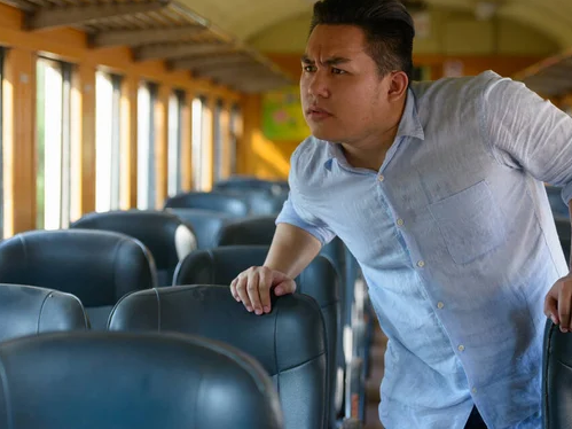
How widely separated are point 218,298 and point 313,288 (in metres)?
1.00

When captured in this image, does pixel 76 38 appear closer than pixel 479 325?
No

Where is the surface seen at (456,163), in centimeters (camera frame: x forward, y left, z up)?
(224, -38, 11)

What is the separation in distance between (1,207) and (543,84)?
12.4 metres

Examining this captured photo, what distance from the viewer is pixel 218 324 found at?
2.62 meters

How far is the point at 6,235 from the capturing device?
7.16 m

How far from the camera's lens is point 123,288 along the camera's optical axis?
4.05 meters

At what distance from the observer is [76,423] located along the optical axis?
5.69ft

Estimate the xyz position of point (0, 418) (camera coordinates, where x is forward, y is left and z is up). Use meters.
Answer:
(1.72, 0.48, -0.34)

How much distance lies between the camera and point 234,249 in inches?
150

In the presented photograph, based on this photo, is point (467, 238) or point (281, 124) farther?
point (281, 124)

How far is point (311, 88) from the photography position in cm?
217

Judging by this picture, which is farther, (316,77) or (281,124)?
(281,124)

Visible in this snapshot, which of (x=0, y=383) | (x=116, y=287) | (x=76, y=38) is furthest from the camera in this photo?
(x=76, y=38)

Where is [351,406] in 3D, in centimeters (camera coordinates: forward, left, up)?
(394, -25, -74)

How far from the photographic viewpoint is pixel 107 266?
4.08 metres

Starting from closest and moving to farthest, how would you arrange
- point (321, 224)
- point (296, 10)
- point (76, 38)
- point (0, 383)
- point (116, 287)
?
point (0, 383)
point (321, 224)
point (116, 287)
point (76, 38)
point (296, 10)

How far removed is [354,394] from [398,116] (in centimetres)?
197

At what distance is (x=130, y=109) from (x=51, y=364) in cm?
933

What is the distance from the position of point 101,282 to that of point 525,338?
7.13 feet

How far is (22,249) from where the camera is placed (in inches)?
163

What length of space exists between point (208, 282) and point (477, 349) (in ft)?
5.15

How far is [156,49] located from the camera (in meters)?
11.0
